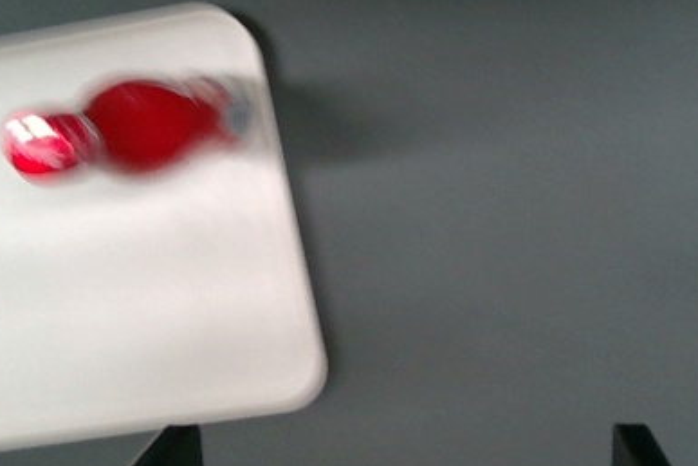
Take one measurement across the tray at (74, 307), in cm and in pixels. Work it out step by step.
Actual span ~ 27.1 cm
Opposite edges: (39, 33), (96, 438)
Span in the image = sqrt((96 - 39)**2 + (438 - 33)**2) = 409 px
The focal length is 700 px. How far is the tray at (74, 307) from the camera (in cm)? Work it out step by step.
Distance = focal length * actual span / span in the image = 700 * 27.1 / 409 = 46.4 cm
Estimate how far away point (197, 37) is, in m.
0.422
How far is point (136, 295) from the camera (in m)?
0.453
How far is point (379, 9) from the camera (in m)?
0.420
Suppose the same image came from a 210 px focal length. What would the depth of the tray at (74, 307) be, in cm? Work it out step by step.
Distance = focal length * actual span / span in the image = 210 * 27.1 / 409 = 13.9 cm
